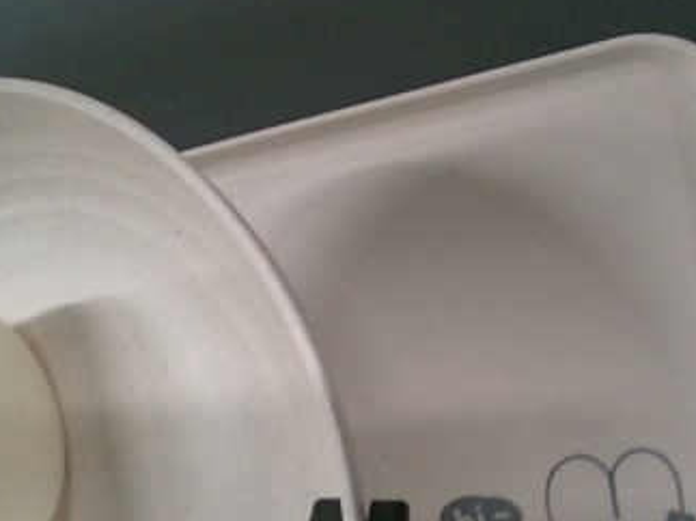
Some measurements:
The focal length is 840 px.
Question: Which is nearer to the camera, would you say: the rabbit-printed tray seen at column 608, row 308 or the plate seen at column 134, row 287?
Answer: plate

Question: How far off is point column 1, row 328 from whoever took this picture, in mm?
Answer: 210

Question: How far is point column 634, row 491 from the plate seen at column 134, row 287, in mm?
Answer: 156

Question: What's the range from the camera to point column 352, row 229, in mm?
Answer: 288

